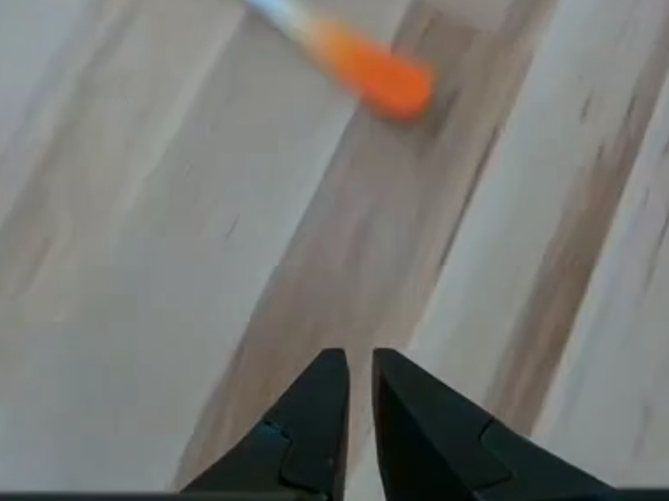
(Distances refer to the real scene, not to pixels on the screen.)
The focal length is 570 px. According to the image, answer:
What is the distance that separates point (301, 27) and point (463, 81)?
0.175 ft

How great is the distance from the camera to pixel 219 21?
0.174m

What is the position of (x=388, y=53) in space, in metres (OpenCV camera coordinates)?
(0.016, -0.060, 0.179)

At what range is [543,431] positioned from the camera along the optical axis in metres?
0.165

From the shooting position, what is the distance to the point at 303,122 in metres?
0.172

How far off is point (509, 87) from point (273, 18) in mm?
77

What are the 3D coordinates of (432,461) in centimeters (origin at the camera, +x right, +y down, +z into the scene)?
(1.2, 2.6, 6.9)

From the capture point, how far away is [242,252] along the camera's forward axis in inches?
6.32

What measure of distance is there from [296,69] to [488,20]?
0.066 meters

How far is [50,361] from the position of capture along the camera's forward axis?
0.145 m

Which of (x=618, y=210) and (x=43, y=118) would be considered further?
(x=618, y=210)

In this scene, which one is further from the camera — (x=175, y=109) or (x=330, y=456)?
(x=175, y=109)

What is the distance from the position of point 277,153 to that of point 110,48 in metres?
0.058

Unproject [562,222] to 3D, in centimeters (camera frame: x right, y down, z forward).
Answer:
(7.0, -0.9, 18.0)

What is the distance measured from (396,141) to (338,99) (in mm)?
22

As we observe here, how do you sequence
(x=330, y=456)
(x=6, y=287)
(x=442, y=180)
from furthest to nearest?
1. (x=442, y=180)
2. (x=6, y=287)
3. (x=330, y=456)

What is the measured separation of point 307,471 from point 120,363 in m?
0.104

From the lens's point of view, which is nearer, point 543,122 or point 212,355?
point 212,355

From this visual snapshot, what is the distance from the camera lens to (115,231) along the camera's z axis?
0.510 ft

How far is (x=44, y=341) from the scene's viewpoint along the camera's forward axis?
0.479 feet

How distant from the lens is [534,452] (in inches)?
2.60

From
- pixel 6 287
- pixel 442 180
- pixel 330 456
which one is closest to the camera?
pixel 330 456

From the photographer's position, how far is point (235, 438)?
150 millimetres
